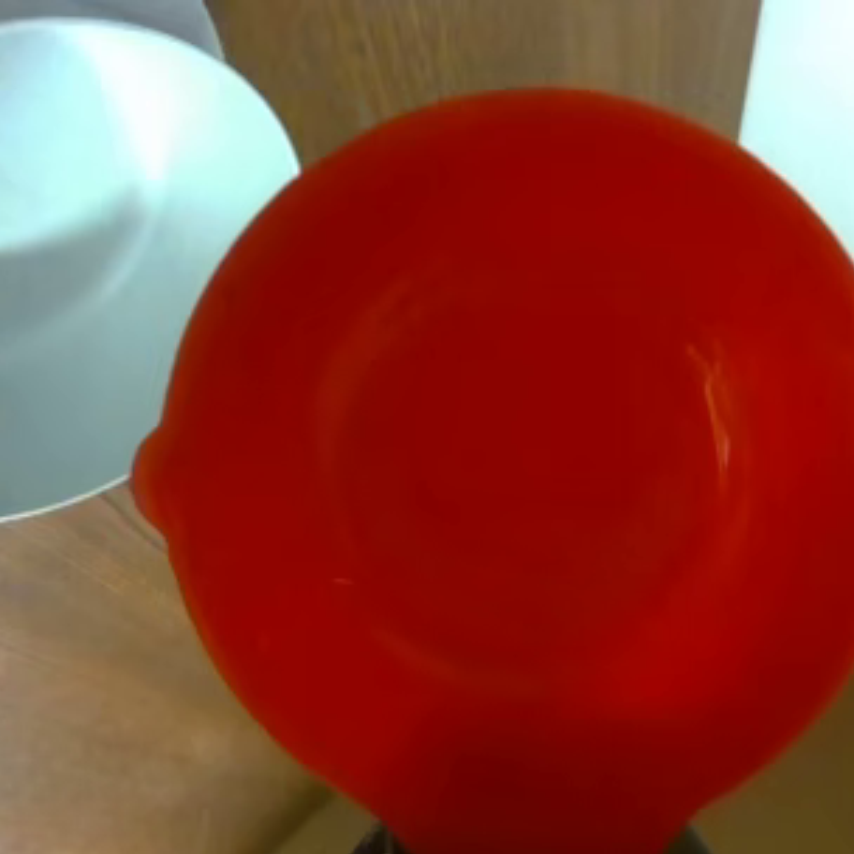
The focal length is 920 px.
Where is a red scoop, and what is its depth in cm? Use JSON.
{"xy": [535, 476], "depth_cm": 7.8}
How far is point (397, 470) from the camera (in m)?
0.077
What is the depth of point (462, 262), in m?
0.075
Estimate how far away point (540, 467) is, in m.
0.078
